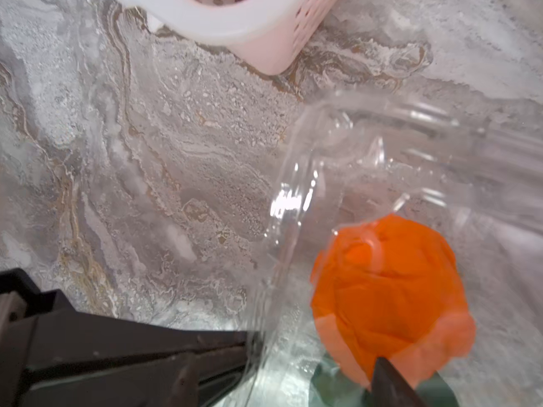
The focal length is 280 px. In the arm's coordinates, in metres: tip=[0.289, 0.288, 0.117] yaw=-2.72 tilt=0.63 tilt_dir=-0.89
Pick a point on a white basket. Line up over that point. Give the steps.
White basket: at (261, 20)
Going straight down, the gripper lands at: (308, 314)
Error right in the picture: about -0.007 m
Error up in the picture: about 0.121 m
Picture right, in the arm's axes = (cos(yaw), sin(yaw)) = (cos(-2.72), sin(-2.72)) = (-0.912, -0.409)
Picture up, in the arm's axes = (-sin(yaw), cos(yaw)) = (0.409, -0.912)
Move = error right * picture right + error up * picture up = -0.007 * (-0.912, -0.409) + 0.121 * (0.409, -0.912) = (0.056, -0.107) m
Target = tip + move = (0.289, 0.288) + (0.056, -0.107) = (0.345, 0.181) m
Distance to move = sqrt(0.056^2 + (-0.107)^2) = 0.121 m
Already lined up (within 0.02 m)? 0.121 >= 0.02, so no
